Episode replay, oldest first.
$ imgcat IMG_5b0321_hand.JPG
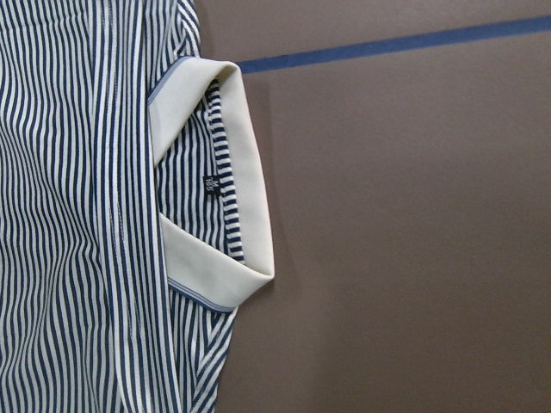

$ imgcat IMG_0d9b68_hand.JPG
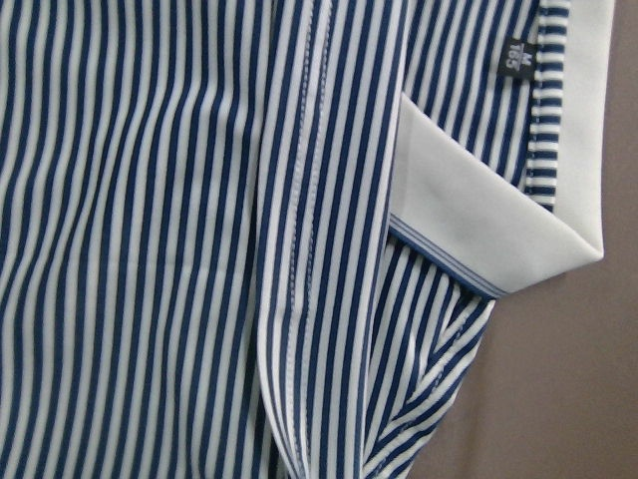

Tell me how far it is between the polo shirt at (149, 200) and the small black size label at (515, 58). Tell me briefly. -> Close to 146 mm.
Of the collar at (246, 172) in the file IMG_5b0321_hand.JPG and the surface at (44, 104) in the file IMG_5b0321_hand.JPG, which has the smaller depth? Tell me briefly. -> The collar at (246, 172) in the file IMG_5b0321_hand.JPG, it seems.
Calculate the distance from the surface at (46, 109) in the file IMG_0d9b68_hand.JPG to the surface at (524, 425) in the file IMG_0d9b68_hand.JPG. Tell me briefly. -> 218 mm or so.
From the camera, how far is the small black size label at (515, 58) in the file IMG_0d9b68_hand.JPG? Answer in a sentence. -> It's roughly 174 mm from the lens.
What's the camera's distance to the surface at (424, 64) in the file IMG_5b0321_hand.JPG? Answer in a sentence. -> I'd say 270 mm.
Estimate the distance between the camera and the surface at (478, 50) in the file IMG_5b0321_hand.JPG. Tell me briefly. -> Around 262 mm.
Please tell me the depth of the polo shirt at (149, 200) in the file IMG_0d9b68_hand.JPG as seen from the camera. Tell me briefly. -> Estimated at 165 mm.
